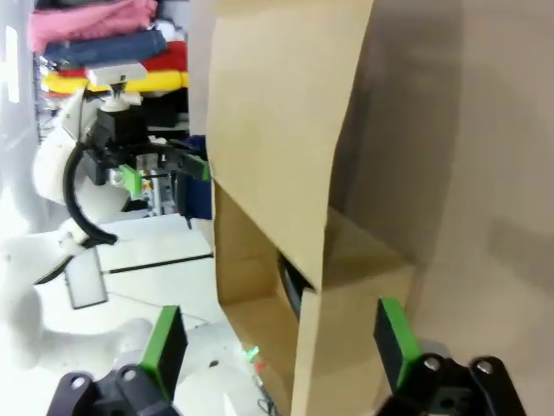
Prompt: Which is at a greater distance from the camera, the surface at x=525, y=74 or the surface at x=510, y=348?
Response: the surface at x=510, y=348

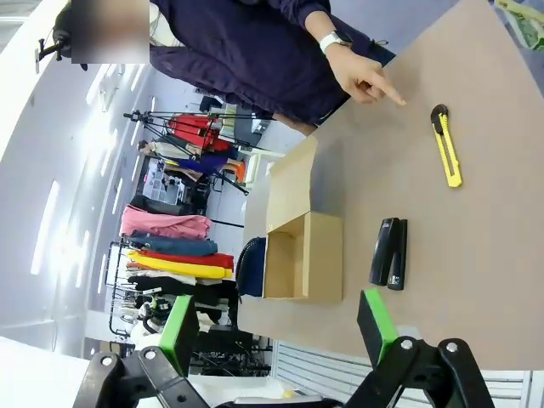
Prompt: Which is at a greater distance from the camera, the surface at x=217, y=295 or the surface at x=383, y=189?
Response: the surface at x=217, y=295

